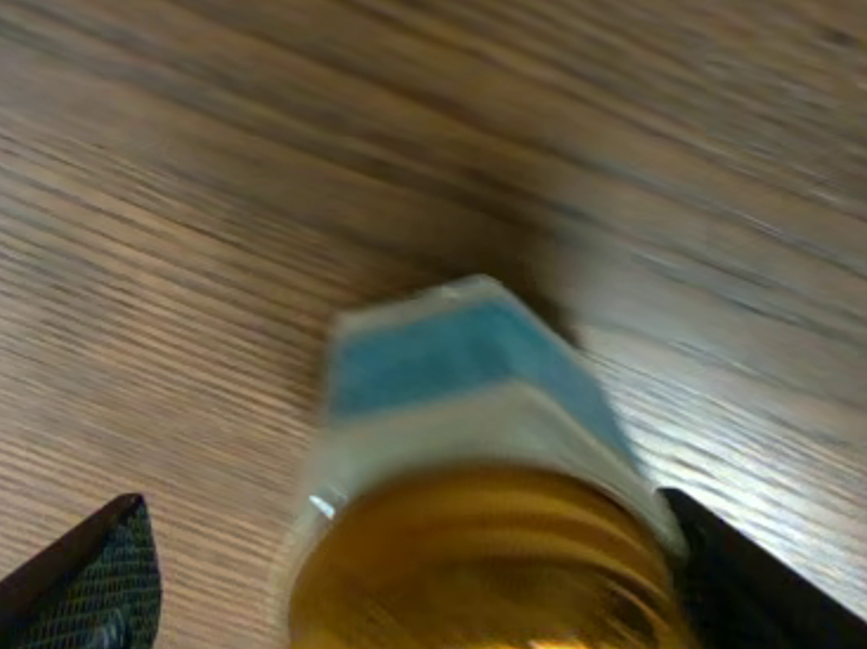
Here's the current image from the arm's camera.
Operator: How far are the pincers' tips from the small bottle, in centimetres? Round it.
Robot: about 3 cm
